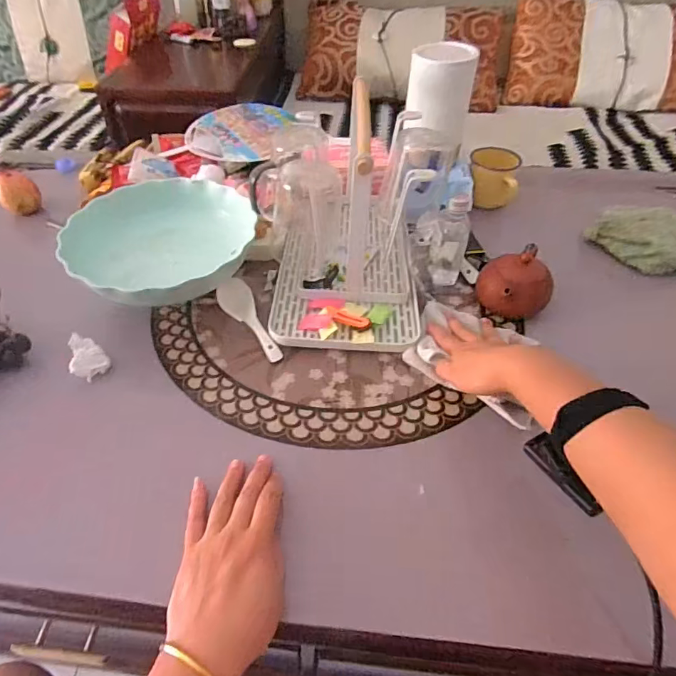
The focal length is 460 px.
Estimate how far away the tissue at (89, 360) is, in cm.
51.1
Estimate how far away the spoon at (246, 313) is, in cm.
55.4
